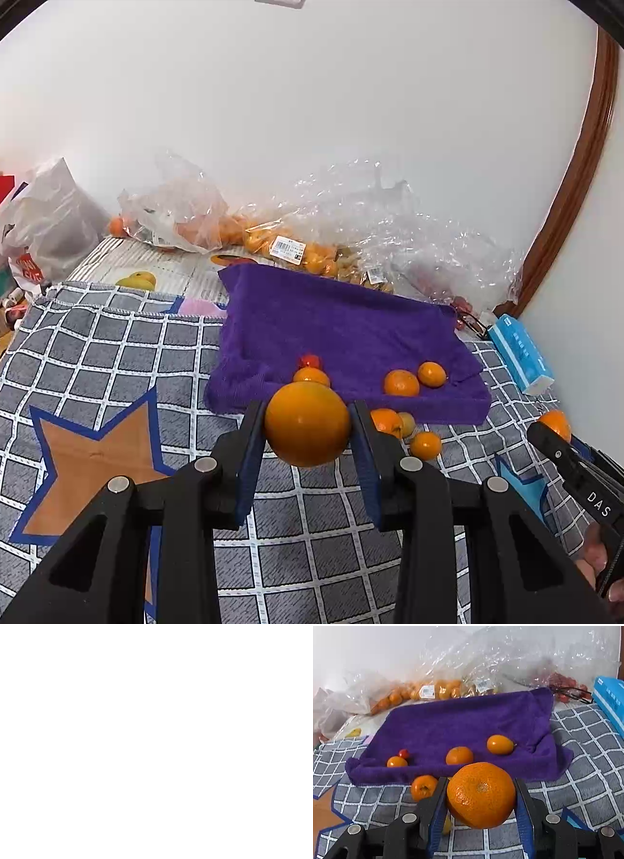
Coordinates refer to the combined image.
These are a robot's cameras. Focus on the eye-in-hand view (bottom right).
grip width for the larger dimpled mandarin at x=480, y=794: 3.7 cm
proximity winner the larger dimpled mandarin at x=480, y=794 vs the red cherry tomato at x=404, y=753: the larger dimpled mandarin
camera-to-towel at x=465, y=719 distance: 40.0 cm
